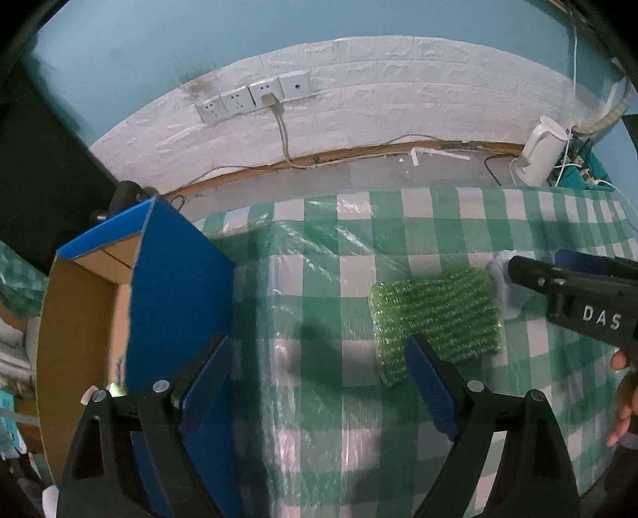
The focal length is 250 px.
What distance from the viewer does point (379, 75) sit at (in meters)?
0.477

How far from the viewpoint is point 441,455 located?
13.2 cm

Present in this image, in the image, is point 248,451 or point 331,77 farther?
point 331,77

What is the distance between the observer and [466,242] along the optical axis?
0.186 meters

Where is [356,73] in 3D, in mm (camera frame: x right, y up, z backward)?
(100, 504, -477)

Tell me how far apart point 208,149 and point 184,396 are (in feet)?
2.628

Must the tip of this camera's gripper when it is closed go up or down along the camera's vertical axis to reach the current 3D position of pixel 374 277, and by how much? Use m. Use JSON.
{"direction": "up", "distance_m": 0.029}

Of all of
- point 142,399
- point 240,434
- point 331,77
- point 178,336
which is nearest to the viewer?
point 142,399

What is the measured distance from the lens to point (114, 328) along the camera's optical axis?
0.755ft

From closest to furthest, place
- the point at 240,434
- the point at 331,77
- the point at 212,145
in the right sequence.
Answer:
1. the point at 240,434
2. the point at 331,77
3. the point at 212,145

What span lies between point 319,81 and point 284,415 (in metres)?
0.686

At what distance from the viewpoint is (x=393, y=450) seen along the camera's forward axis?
0.457 ft

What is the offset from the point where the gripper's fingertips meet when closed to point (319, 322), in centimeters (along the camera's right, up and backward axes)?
(0.2, -0.4, -4.8)

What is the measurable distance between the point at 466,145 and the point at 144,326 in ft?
3.054

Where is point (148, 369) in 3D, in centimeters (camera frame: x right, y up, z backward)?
(-8.7, -5.2, -9.7)

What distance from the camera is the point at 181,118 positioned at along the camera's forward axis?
53.9cm

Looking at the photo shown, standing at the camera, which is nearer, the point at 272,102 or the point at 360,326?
the point at 360,326

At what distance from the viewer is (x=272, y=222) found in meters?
0.212

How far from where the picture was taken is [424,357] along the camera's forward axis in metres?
0.088

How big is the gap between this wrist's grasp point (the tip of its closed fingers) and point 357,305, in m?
0.061

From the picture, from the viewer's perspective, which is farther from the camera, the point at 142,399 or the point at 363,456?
the point at 363,456

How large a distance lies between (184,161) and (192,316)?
0.769m

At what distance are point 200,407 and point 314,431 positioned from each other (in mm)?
109

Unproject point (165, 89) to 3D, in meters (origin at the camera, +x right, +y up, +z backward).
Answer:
(-0.417, 0.493, -0.435)

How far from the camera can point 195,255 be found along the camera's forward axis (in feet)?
0.532

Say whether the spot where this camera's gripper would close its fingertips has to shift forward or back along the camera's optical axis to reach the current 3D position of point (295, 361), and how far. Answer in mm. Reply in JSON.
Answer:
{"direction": "forward", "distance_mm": 36}

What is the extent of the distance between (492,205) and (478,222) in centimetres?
2.8
